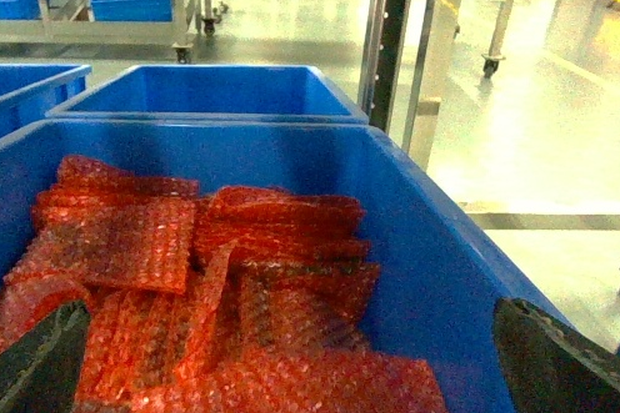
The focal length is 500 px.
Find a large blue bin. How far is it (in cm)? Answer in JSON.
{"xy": [279, 94], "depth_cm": 96.6}
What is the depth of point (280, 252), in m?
0.420
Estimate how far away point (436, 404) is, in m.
0.255
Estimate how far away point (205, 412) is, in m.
0.248
